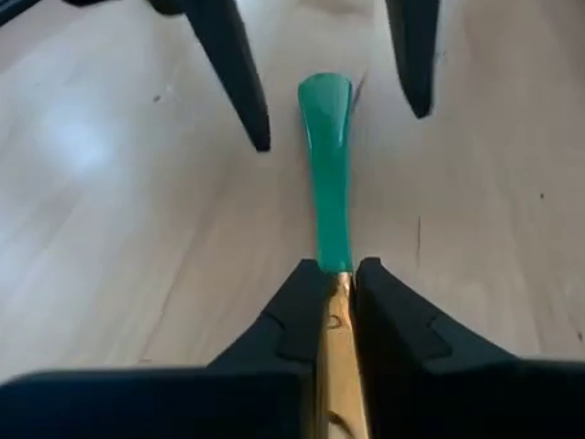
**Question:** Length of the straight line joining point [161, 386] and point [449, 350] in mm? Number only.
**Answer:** 45

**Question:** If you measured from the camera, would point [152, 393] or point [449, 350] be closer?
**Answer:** point [152, 393]

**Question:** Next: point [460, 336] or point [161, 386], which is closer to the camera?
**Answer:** point [161, 386]

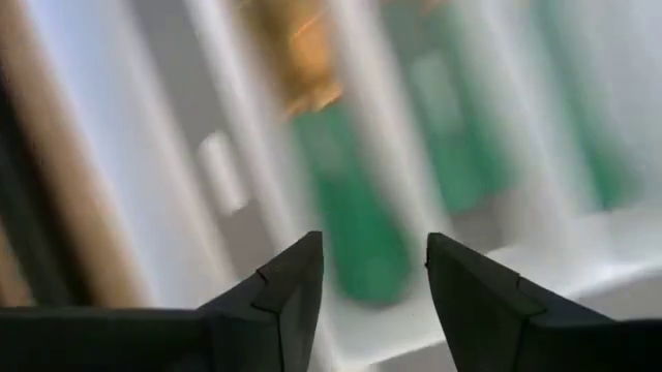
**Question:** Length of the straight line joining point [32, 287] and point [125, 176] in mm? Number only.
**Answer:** 86

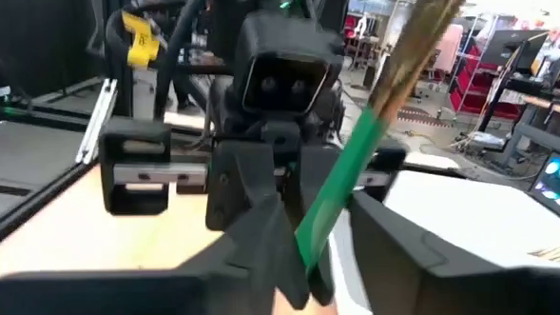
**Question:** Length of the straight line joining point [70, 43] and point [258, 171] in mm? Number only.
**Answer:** 3474

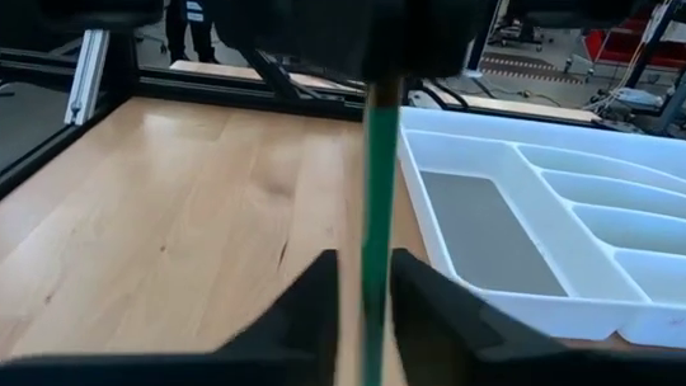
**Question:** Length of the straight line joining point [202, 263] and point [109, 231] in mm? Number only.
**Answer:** 84

